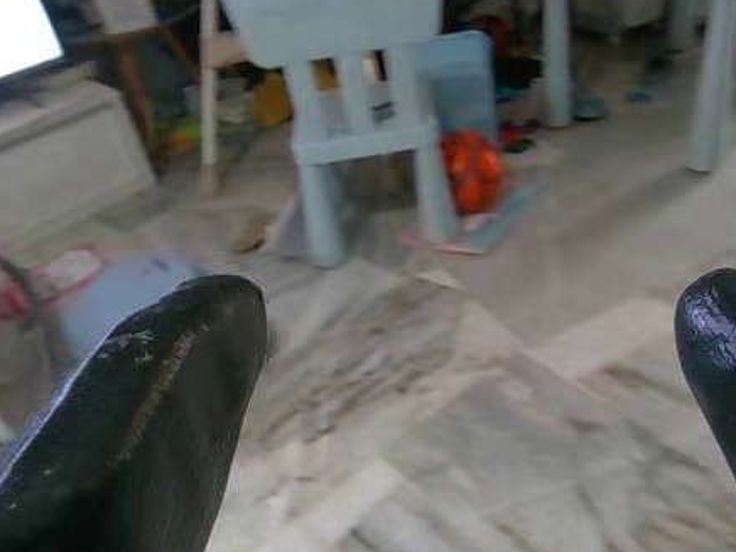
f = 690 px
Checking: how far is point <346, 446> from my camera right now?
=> 1105 millimetres or so.
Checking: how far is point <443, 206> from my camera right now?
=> 1456 millimetres or so.
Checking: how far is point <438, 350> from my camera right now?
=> 1242 millimetres or so.
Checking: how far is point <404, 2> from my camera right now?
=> 1185 millimetres or so.
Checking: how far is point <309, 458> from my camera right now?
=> 1100 millimetres or so.
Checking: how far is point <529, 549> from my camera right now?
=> 910 millimetres or so.
